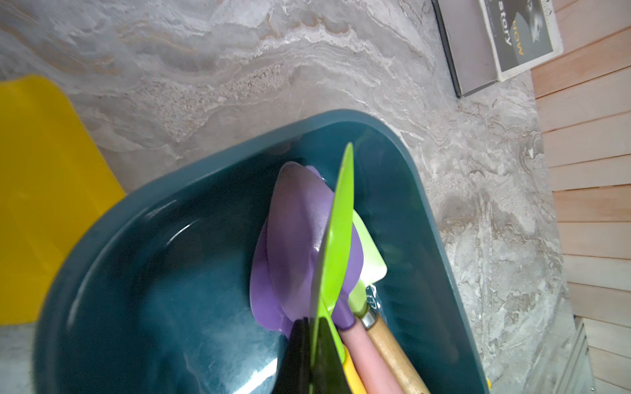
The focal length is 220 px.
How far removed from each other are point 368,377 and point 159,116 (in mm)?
198

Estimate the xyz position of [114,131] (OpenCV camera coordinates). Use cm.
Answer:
(-10.0, -3.4, 11.3)

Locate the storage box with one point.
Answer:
(219, 160)

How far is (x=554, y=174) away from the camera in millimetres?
463

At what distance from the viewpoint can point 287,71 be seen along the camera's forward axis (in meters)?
0.163

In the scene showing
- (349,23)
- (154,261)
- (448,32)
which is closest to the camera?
(154,261)

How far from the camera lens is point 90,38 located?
110 mm

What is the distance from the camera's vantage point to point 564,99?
42.2cm

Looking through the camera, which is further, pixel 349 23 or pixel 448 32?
pixel 448 32

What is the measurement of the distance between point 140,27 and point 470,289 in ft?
1.246

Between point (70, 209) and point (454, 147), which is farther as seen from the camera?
point (454, 147)

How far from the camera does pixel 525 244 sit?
36.1 cm

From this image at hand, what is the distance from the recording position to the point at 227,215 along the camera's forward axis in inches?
5.34

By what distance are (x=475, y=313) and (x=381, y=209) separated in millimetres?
233

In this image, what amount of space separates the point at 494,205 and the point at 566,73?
0.328 meters

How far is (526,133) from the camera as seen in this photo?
384mm

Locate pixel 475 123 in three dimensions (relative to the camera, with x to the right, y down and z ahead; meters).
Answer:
(0.224, -0.099, 0.297)

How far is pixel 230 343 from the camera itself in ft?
0.432
